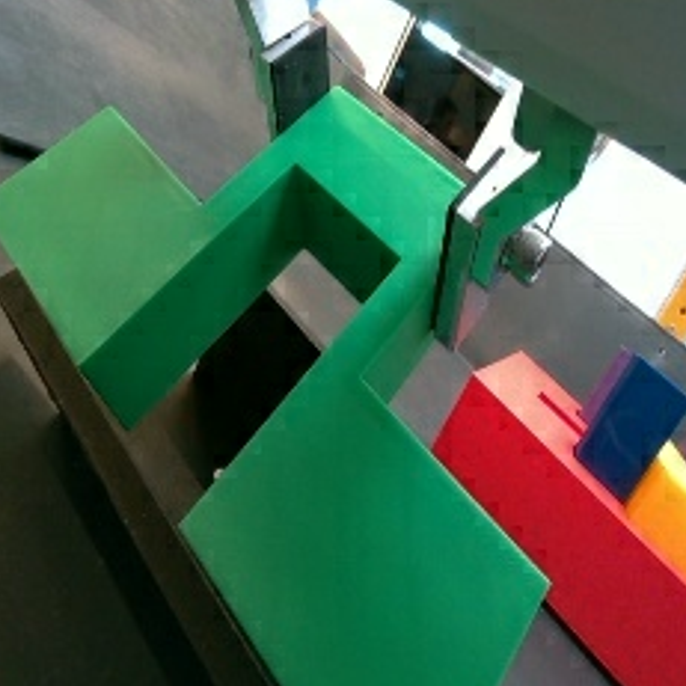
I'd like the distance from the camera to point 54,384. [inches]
About 4.0in
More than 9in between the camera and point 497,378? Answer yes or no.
Yes
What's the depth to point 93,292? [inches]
About 4.8in
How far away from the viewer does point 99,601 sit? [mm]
About 115mm
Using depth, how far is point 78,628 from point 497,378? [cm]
About 24.6cm
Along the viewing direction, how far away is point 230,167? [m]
About 0.385m
